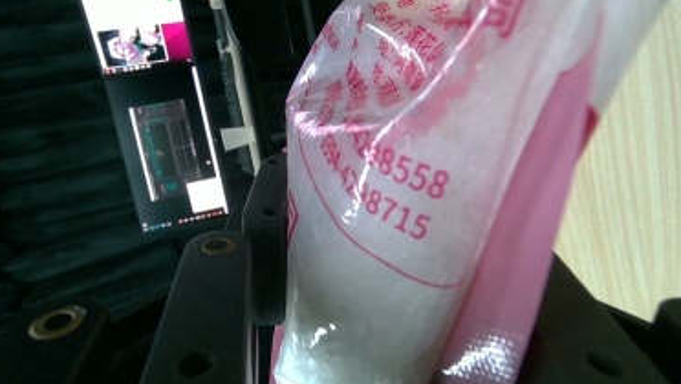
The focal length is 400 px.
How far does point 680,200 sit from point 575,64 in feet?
0.732

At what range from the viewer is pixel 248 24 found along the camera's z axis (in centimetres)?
111.6

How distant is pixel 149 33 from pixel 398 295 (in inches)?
81.80

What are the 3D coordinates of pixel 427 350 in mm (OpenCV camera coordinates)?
(14, 26, 67)

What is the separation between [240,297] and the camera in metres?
0.062

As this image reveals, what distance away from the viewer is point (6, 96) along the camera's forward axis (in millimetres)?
1877

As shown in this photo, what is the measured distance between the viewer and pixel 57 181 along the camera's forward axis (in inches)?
77.55

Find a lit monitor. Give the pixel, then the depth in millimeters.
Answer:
(162,75), 1768 millimeters

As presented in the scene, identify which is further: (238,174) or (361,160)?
(238,174)

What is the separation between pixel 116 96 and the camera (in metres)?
1.745

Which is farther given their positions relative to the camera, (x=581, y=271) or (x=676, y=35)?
(x=581, y=271)

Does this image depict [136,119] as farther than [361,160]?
Yes

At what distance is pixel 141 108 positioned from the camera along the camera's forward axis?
1.761 metres

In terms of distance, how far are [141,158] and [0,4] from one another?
41.71 inches

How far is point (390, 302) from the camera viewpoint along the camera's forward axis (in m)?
0.066

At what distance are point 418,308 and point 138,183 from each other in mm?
1961

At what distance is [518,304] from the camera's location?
59 mm

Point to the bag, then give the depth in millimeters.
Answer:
[410, 205], 63 millimeters

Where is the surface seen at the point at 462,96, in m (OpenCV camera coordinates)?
(0.018, -0.014, 0.059)
